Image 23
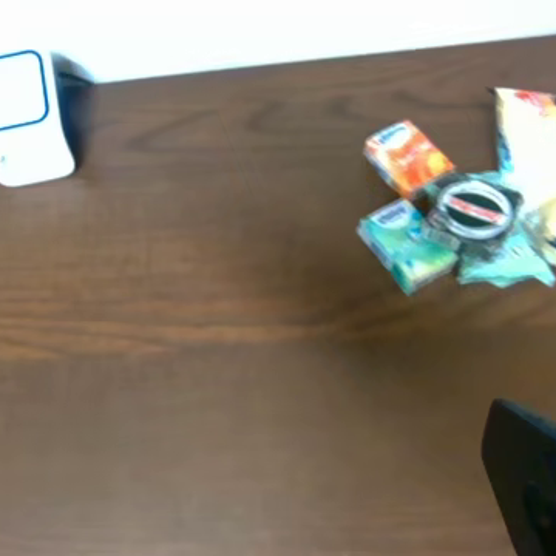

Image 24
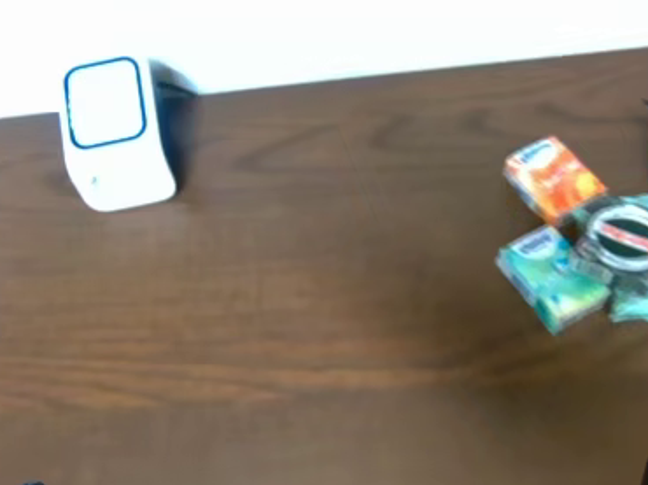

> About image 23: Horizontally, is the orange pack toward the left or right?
right
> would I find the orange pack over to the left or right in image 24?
right
